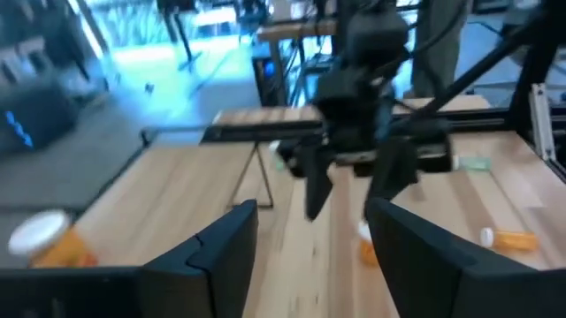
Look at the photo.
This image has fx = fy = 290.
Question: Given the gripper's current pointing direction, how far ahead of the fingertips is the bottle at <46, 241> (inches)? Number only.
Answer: 4.7

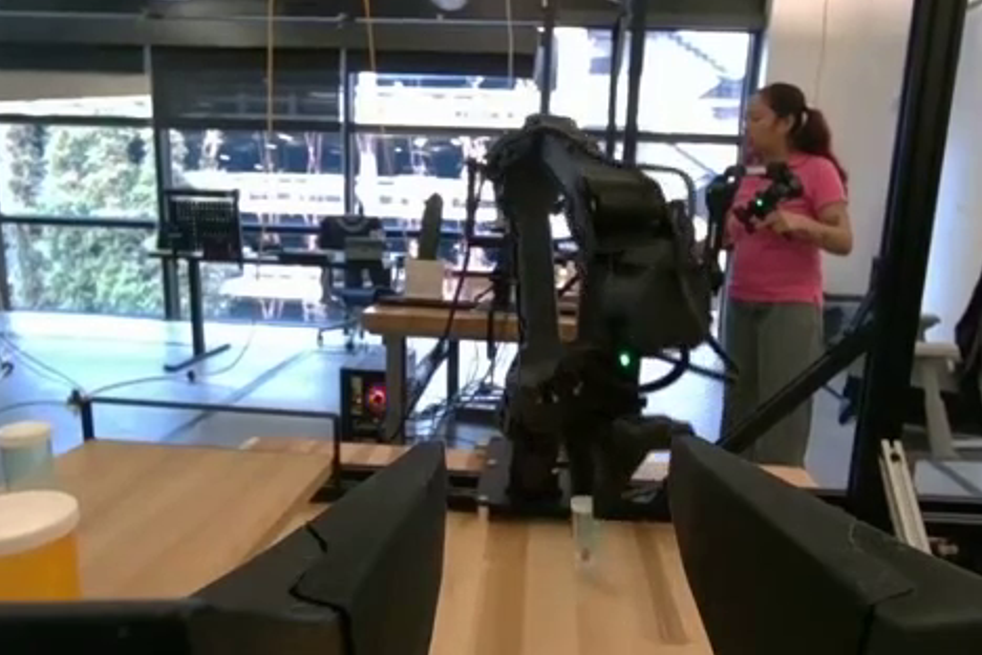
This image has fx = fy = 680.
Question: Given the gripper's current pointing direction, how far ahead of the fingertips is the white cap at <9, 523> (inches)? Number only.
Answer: 4.7

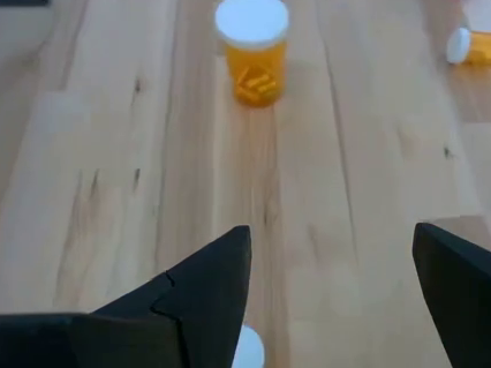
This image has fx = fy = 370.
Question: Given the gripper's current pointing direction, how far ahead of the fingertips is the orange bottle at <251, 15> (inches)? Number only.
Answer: 6.0

